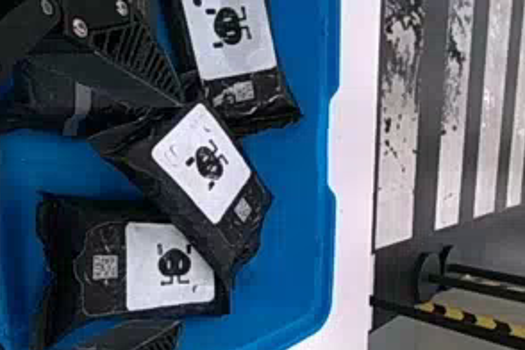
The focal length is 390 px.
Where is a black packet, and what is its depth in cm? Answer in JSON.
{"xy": [131, 272], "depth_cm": 24.1}
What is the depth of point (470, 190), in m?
2.988
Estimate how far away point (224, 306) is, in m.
0.307
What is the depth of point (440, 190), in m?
2.533
